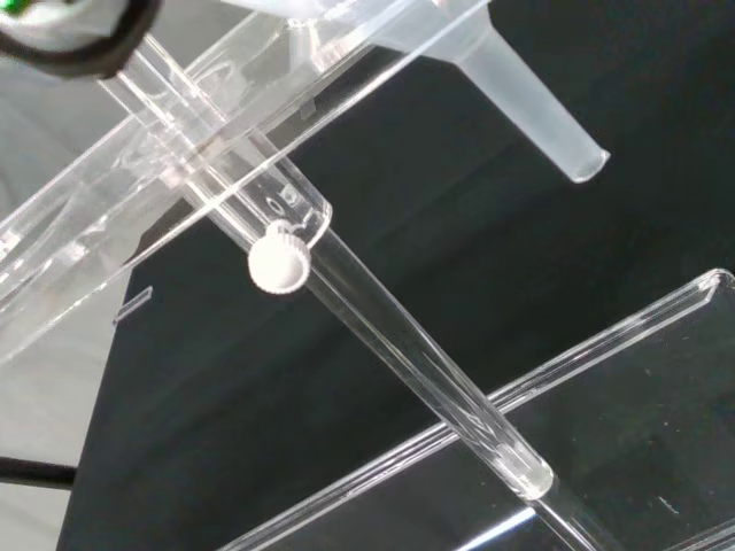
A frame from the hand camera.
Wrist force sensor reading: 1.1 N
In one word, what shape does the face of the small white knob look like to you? Round
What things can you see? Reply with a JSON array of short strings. ["clear tubes", "white ridged knob", "translucent funnel-like spout", "clear plastic bar", "clear tray-like object with a raised rim", "dark surface"]
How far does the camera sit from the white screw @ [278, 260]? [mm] Roughly 158 millimeters.
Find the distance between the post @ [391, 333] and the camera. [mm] The post @ [391, 333] sits about 203 millimeters away.
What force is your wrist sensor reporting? 1.1 N
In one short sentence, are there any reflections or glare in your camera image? Yes, bright highlights shine off the clear plastic parts.
